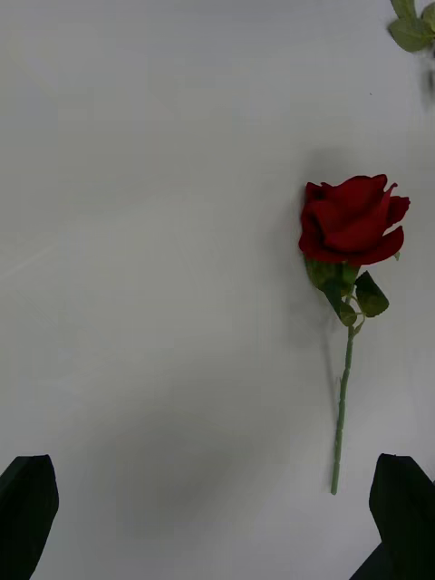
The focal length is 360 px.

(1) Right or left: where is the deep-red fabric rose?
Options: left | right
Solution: right
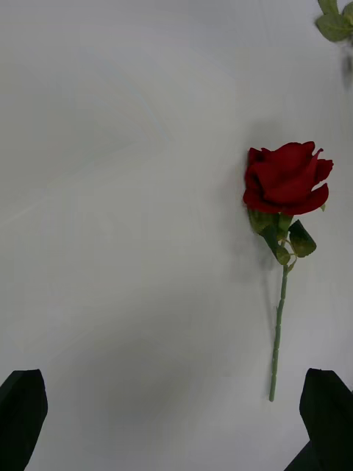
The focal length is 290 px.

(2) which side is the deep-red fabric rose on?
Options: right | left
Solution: right
